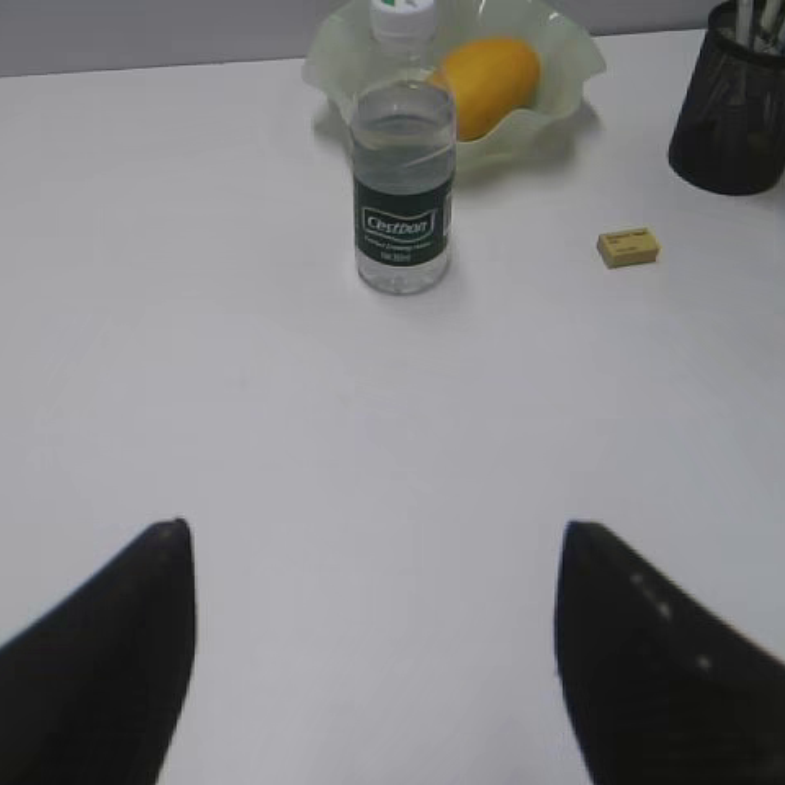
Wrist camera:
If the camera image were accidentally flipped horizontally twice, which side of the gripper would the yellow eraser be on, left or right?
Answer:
right
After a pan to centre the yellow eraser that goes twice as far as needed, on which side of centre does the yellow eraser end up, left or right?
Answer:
left
